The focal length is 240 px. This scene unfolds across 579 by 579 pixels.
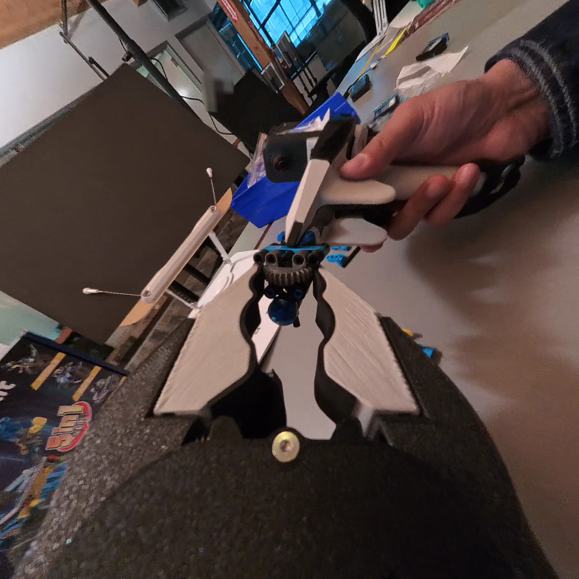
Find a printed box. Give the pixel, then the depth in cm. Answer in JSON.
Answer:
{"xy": [40, 438], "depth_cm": 31.2}

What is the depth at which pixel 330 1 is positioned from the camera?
14.214 feet

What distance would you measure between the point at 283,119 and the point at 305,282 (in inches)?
64.15

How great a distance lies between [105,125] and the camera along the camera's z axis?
1.427ft

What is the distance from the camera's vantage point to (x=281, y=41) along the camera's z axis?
3.149 metres

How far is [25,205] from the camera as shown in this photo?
38.5cm

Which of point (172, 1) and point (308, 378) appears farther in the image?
point (172, 1)

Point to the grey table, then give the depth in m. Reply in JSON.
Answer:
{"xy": [469, 297], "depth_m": 0.189}

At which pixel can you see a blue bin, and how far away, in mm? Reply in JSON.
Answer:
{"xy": [269, 194], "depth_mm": 533}

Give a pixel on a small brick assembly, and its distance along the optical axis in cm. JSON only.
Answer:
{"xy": [283, 275], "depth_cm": 12.6}

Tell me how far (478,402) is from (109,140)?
2.036 feet

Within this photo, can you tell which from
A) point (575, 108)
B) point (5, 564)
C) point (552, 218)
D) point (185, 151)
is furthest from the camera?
point (185, 151)

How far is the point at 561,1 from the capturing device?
0.339 m

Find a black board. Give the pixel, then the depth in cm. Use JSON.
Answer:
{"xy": [109, 188], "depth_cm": 42.2}

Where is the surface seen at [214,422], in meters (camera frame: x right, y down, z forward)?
(-0.018, 0.032, 0.059)

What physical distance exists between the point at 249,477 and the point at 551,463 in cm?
16.0

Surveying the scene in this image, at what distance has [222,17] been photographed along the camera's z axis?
437.9cm

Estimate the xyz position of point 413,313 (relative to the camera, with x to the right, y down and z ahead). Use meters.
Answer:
(0.109, 0.021, 0.213)

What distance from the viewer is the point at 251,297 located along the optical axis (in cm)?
10.4

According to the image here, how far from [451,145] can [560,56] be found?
62mm

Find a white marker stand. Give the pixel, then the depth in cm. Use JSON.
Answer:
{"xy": [181, 254], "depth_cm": 42.5}

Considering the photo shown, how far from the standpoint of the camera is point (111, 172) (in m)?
0.426

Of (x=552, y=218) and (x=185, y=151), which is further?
(x=185, y=151)
